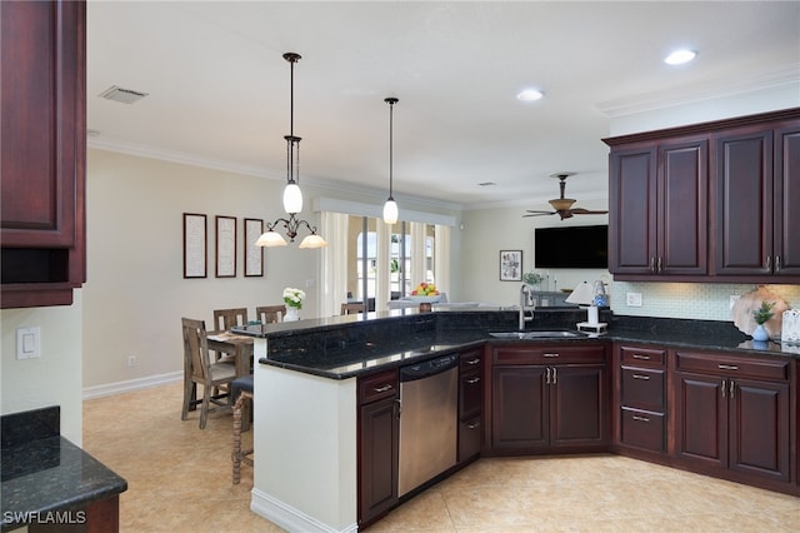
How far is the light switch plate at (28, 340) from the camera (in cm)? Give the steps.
Endpoints: (28, 326), (28, 359)
True size: about 11.0 cm
Size in pixels = 359 - 326 = 33 px
Focal length: about 470 px
Distance from the camera = focal length * true size / size in pixels = 470 * 11.0 / 33 = 156.7 cm
